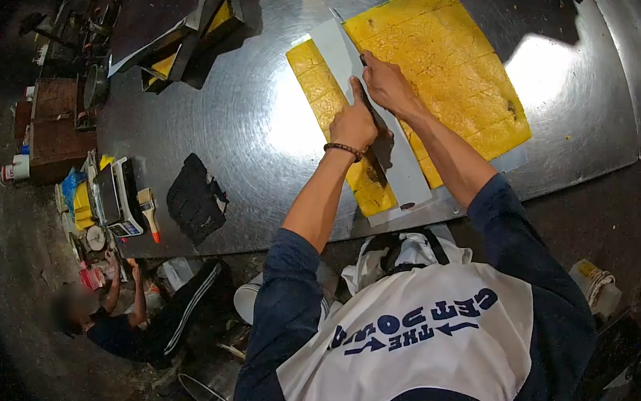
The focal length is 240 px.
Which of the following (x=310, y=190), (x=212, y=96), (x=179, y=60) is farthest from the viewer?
(x=212, y=96)

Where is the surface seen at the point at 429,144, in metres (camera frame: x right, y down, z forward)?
(0.166, -0.085, 0.338)

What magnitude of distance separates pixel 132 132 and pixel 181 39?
526 millimetres

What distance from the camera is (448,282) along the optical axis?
0.941ft

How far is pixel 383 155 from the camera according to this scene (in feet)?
1.49

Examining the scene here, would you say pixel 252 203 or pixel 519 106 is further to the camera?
pixel 252 203

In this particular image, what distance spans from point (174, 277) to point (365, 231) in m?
1.61

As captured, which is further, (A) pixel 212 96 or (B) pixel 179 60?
(A) pixel 212 96

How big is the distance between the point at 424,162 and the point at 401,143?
68 mm

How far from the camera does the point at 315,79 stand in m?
0.48

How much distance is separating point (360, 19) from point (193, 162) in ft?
1.96

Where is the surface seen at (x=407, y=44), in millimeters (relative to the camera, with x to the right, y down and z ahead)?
(175, -326, 402)

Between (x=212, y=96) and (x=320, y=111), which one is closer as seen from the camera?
(x=320, y=111)

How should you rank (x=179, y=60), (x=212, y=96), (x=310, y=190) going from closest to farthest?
(x=310, y=190)
(x=179, y=60)
(x=212, y=96)

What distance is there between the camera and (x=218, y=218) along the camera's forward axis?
0.66 m

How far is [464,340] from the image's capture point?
0.568 ft

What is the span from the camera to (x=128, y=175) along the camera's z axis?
0.75m

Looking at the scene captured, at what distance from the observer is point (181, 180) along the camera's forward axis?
0.68 metres

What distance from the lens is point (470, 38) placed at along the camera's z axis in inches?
13.96

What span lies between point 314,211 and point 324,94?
0.906 feet

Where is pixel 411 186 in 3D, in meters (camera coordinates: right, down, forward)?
(0.176, -0.027, 0.446)

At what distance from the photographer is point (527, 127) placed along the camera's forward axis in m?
0.36

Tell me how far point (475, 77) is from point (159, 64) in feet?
2.71
